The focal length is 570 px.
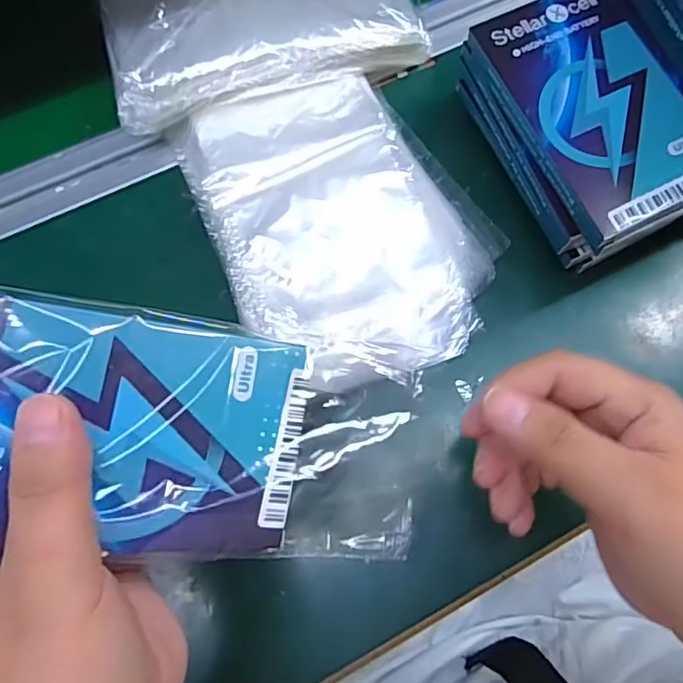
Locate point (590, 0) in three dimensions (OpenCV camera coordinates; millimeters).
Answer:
(131, -182, 271)

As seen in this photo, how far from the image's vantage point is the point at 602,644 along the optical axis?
329mm

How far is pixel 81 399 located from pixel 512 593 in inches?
12.24

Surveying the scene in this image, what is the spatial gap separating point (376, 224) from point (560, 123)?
11.3 cm

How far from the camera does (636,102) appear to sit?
25.5 cm

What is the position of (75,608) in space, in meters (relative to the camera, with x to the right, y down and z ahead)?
(-0.073, 0.074, 0.187)

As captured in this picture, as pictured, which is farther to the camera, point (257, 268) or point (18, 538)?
point (257, 268)

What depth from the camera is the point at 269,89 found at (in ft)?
1.12

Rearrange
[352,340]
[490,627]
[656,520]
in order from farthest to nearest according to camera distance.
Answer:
[490,627] → [352,340] → [656,520]

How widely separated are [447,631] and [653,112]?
0.34 metres

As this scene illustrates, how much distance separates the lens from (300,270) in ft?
1.02

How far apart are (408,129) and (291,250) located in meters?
0.11

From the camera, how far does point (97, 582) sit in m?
0.19

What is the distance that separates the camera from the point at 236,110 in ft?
1.13

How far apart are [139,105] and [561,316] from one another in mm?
263

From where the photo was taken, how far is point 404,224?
319 millimetres

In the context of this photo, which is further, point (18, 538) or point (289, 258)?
point (289, 258)

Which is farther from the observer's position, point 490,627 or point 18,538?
point 490,627

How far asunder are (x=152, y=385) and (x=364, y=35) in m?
0.25

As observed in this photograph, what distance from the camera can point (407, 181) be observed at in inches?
12.73

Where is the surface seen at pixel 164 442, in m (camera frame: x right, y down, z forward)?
(-0.058, 0.033, 0.216)

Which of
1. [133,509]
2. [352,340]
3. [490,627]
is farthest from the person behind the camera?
[490,627]

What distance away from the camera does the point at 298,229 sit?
316mm
